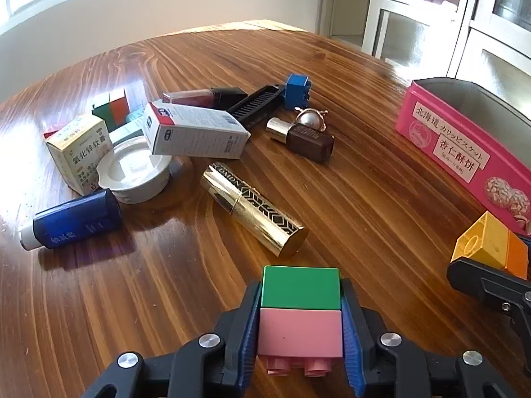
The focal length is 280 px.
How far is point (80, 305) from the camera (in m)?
0.12
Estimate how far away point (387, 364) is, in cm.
7.2
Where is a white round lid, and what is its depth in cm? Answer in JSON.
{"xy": [134, 174], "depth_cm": 17.2}
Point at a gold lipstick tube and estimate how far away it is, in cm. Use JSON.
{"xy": [279, 233], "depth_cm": 14.9}
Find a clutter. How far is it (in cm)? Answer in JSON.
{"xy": [174, 130], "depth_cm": 16.6}
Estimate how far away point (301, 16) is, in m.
1.25
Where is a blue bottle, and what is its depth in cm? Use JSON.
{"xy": [77, 219], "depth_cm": 13.9}
